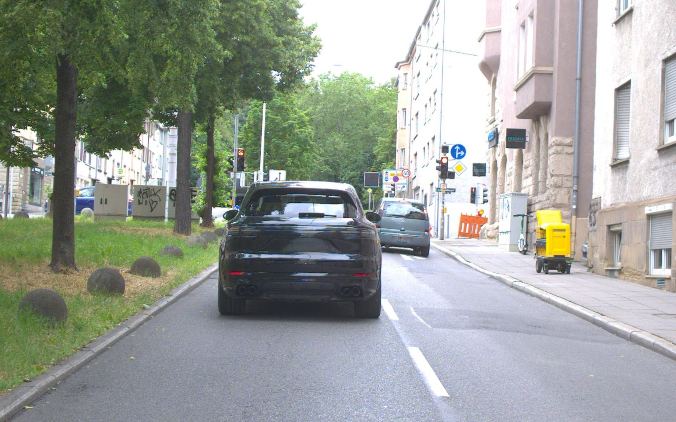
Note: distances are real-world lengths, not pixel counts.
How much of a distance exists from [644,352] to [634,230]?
11.9 meters

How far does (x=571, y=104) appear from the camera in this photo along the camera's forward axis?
114 ft

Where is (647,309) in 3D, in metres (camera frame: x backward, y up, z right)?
(-19.22, -1.49, 4.71)

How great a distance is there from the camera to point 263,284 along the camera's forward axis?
1438 cm

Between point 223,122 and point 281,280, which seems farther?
point 223,122

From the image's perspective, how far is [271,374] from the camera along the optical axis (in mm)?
10529

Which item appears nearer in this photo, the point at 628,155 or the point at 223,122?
the point at 628,155

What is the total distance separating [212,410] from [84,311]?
4.86 metres

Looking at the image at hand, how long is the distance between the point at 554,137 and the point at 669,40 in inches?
496

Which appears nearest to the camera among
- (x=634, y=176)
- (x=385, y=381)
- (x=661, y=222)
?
(x=385, y=381)

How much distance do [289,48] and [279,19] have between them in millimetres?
3698

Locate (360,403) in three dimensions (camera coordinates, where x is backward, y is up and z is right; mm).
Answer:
(-9160, -1386, 165)

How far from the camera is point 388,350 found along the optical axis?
1232 centimetres

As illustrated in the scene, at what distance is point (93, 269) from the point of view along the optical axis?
18680 millimetres

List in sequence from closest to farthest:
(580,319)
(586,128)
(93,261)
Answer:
(580,319)
(93,261)
(586,128)

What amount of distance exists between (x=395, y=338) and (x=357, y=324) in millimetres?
1327

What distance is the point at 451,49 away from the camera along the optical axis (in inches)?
2808

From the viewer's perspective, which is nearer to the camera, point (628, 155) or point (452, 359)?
point (452, 359)

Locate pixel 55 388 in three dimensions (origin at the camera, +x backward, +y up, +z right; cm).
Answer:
(-919, -128, -206)

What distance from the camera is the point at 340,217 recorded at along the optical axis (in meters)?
14.5

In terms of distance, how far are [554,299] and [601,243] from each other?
811 cm

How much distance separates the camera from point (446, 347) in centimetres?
1312

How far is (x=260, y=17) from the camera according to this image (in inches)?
1279
